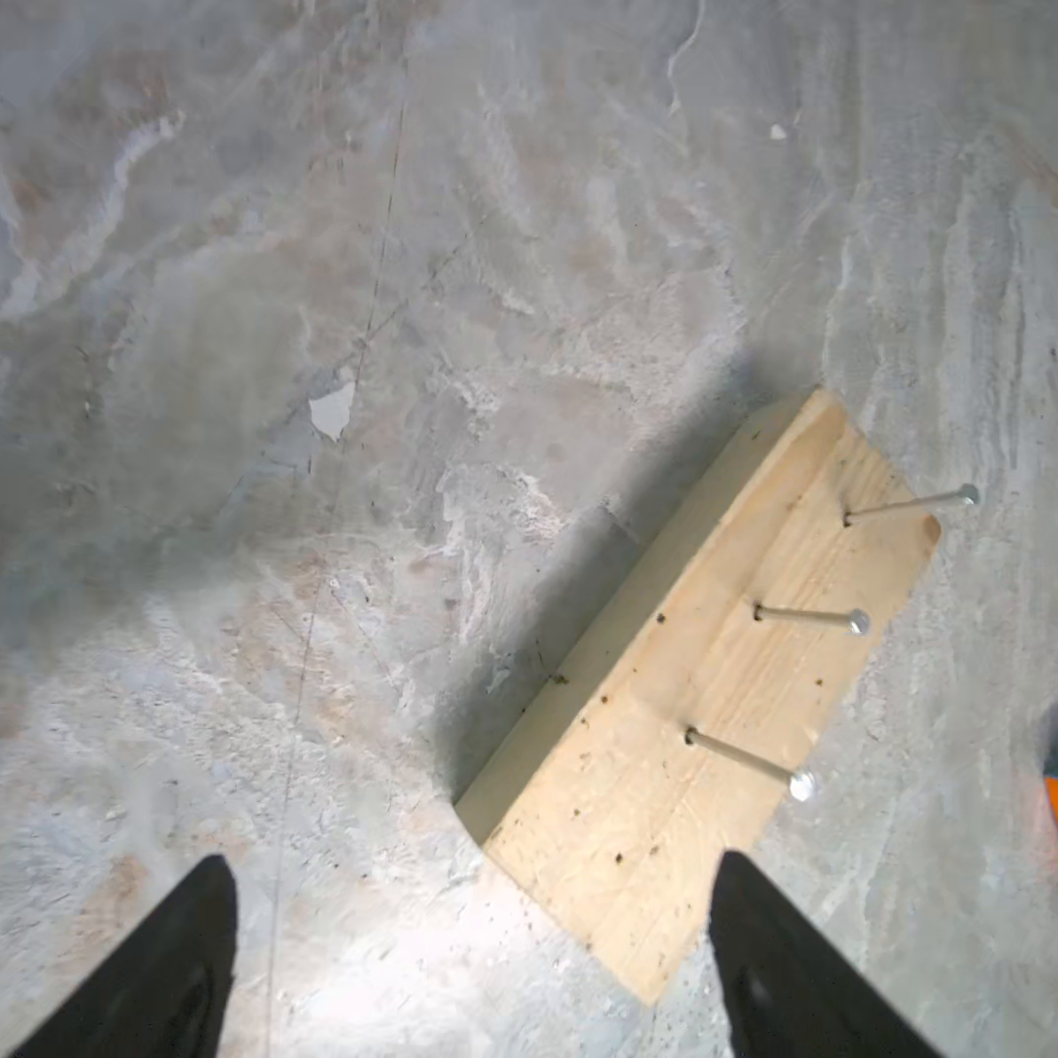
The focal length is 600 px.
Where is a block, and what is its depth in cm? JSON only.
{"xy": [604, 811], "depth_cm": 19.0}
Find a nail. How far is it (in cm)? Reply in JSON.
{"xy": [965, 497], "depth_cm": 21.9}
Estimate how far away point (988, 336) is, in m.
0.301
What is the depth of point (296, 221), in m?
0.220
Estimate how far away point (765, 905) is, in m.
0.079
